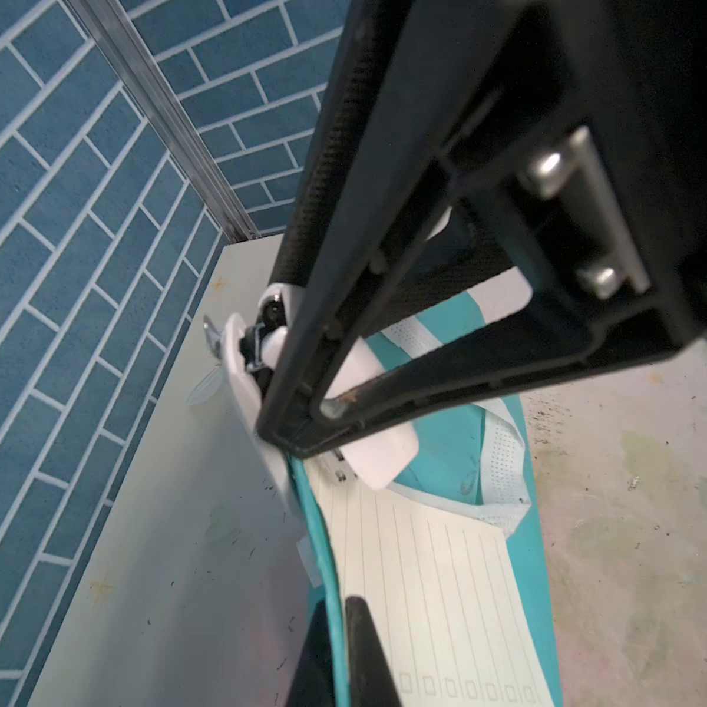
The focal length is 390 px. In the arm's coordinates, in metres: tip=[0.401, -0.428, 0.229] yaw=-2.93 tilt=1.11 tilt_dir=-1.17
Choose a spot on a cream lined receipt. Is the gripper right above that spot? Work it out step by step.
Cream lined receipt: at (443, 582)
Spot straight below the gripper: (459, 646)
Error right in the picture ≈ 0.019 m (measured in the arm's xy plane; from this camera angle, the point appears left of the landing spot)
Error up in the picture ≈ 0.010 m
Picture right, in the arm's axes = (cos(yaw), sin(yaw)) = (cos(-2.93), sin(-2.93)) = (-0.978, -0.210)
Picture up, in the arm's axes = (-sin(yaw), cos(yaw)) = (0.210, -0.978)
Move = error right × picture right + error up × picture up = 0.019 × (-0.978, -0.210) + 0.010 × (0.210, -0.978) = (-0.016, -0.014) m
Goal = tip + move = (0.401, -0.428) + (-0.016, -0.014) = (0.385, -0.442) m
Length of the move = √((-0.016)² + (-0.014)²) = 0.021 m
Lined up (within 0.02 m)? 0.021 ≥ 0.02, so no
